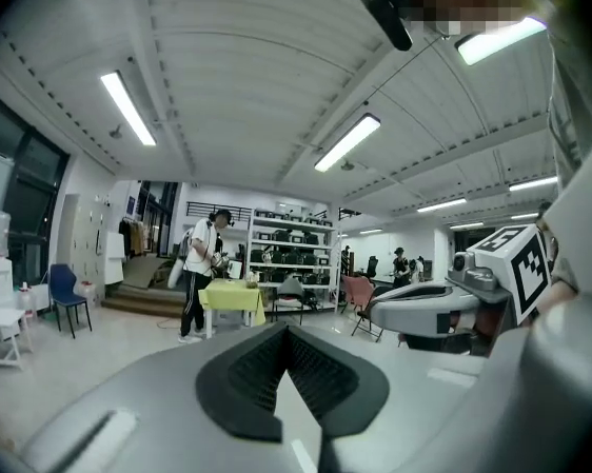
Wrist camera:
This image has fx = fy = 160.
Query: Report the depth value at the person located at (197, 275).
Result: The camera is 5.7 feet from the person located at (197, 275).
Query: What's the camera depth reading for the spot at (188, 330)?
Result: Looks like 5.2 feet.
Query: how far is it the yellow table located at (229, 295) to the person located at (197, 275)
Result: They're about 1.8 feet apart.
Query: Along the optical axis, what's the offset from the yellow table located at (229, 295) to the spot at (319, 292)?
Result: I'd say 7.4 feet.
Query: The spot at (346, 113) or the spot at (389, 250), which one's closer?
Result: The spot at (346, 113) is closer.
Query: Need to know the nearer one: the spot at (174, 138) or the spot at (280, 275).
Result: The spot at (174, 138) sits closer.
